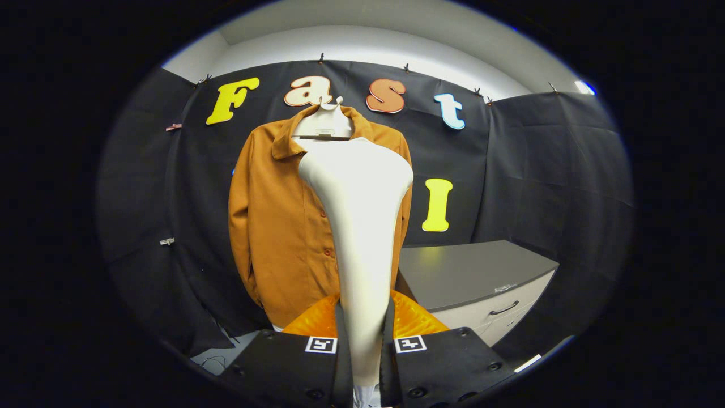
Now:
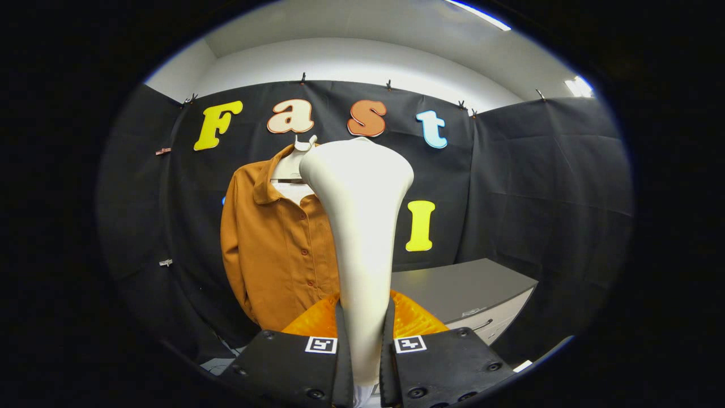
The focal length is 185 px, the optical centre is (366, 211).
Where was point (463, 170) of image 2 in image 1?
[480, 153]
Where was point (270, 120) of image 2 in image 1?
[287, 94]
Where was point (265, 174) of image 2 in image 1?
[287, 129]
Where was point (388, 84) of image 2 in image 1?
[406, 67]
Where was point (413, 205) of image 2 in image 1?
[431, 183]
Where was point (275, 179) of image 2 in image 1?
[296, 136]
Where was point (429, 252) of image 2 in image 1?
[445, 233]
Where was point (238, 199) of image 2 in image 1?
[253, 156]
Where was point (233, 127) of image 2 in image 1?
[248, 101]
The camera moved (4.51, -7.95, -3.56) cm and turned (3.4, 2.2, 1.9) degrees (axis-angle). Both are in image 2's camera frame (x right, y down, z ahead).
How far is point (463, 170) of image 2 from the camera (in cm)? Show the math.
Match in image 1: (480, 153)
Lens distortion: too large to triangulate
Depth ≈ 100.9 cm
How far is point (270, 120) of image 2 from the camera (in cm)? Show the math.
Match in image 1: (287, 94)
Lens distortion: too large to triangulate
Depth ≈ 72.4 cm
